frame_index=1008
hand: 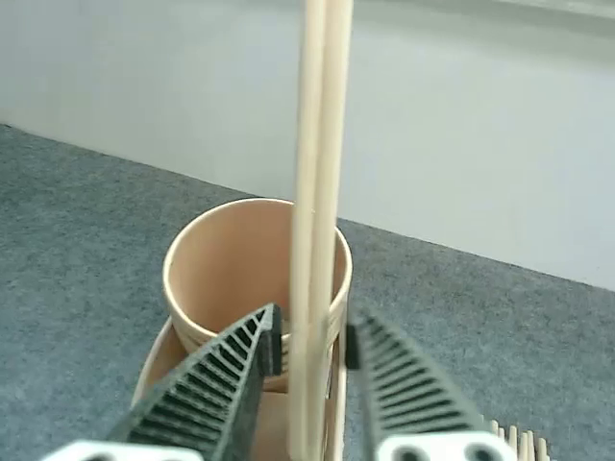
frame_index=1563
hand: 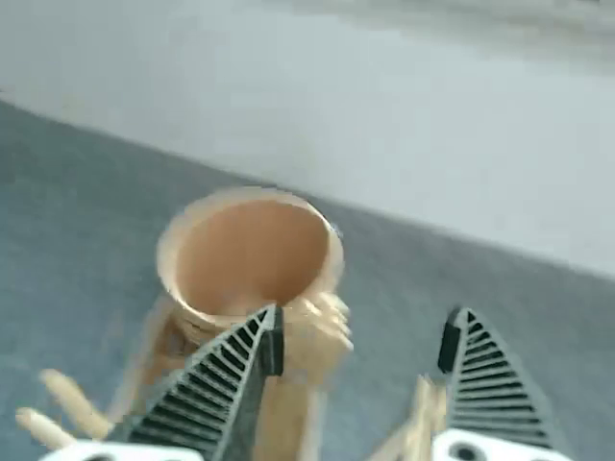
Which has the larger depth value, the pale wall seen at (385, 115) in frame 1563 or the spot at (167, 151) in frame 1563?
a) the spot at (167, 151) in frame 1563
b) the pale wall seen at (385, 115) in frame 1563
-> a
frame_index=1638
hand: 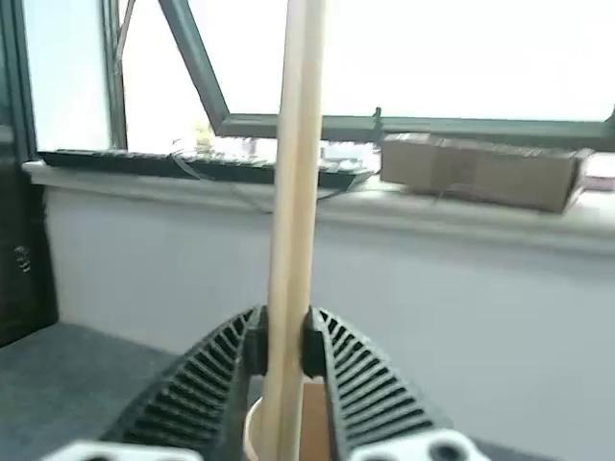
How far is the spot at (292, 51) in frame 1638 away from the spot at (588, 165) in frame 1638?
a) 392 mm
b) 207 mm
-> a
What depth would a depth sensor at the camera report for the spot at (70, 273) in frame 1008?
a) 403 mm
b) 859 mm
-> a
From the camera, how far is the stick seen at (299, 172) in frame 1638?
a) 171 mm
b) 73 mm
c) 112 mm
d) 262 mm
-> c
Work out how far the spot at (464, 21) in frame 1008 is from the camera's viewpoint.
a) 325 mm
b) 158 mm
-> a
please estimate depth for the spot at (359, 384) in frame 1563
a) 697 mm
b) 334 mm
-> b
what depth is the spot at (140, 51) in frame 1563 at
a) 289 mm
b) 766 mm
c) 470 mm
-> c
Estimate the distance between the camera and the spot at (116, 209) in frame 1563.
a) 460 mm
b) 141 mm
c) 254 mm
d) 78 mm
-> a
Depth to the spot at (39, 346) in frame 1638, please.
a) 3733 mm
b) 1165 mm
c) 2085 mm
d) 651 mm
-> d
